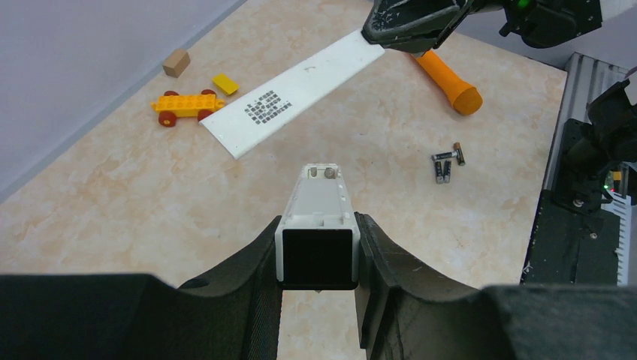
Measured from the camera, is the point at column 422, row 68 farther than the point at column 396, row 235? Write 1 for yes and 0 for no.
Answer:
1
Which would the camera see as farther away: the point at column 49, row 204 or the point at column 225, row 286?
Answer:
the point at column 49, row 204
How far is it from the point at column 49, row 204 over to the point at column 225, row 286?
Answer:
about 554 mm
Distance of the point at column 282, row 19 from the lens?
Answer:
about 721 mm
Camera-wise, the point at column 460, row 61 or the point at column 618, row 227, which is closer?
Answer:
the point at column 618, row 227
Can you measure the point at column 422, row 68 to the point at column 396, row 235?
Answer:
about 371 mm
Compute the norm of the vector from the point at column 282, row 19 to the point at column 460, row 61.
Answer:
about 395 mm
